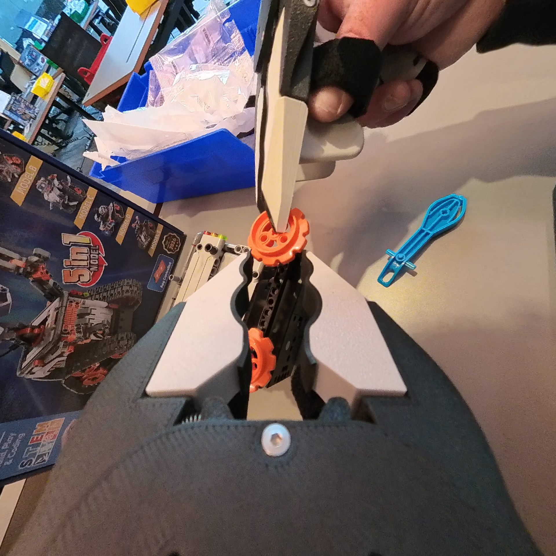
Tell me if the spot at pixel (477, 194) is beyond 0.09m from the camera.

yes

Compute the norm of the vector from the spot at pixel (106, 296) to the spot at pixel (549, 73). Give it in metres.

0.494m

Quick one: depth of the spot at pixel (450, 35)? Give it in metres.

The depth is 0.135m.

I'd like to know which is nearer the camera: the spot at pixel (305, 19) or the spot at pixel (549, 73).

The spot at pixel (305, 19) is nearer.

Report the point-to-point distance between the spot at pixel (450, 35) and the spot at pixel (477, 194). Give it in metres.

0.120m or so.

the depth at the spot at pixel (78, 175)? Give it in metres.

Close to 0.246m.

